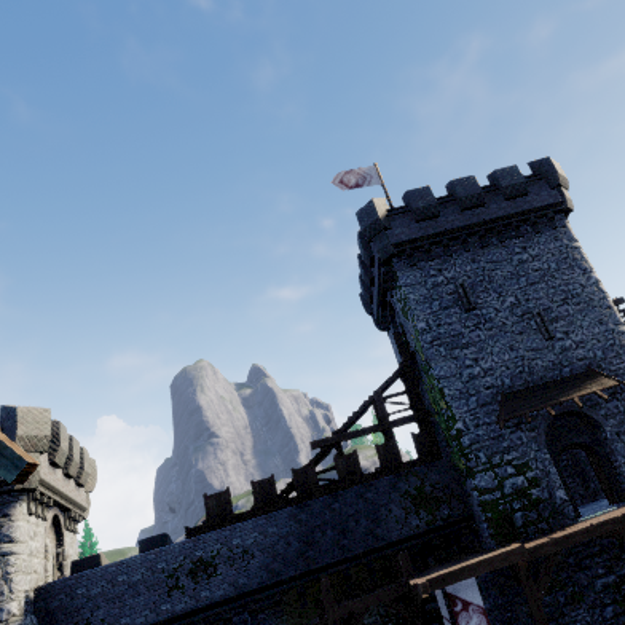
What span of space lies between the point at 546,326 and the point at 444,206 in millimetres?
8104

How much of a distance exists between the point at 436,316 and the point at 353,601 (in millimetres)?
12335

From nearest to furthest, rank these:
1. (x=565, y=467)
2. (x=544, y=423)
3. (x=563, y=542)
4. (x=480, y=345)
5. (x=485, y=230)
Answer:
(x=563, y=542) < (x=544, y=423) < (x=480, y=345) < (x=485, y=230) < (x=565, y=467)

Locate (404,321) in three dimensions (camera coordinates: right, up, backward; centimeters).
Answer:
(507, -43, -2691)

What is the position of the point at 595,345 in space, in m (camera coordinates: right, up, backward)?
(13.54, -1.55, -22.78)

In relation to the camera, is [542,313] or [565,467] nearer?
[542,313]

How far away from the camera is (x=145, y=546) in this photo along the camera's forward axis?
26747 mm

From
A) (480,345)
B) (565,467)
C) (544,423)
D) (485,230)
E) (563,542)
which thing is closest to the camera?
(563,542)

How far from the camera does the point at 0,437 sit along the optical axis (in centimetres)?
459

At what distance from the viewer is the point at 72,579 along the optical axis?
2240 centimetres

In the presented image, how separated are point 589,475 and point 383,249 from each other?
17292mm

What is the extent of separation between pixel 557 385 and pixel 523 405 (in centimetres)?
205

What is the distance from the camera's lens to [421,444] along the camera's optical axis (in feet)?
81.9

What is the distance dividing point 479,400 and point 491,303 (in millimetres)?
4930

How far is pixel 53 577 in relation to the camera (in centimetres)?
2612

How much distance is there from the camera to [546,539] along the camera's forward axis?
58.5 ft

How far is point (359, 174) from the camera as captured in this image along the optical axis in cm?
2951

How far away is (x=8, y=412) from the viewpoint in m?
23.0

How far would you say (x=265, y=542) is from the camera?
2259cm

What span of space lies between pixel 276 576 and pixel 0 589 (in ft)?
32.4

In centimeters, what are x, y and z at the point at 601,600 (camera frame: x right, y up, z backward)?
(1085, -1067, -1836)

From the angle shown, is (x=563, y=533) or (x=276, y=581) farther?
(x=276, y=581)

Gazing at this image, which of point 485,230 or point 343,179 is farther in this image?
point 343,179
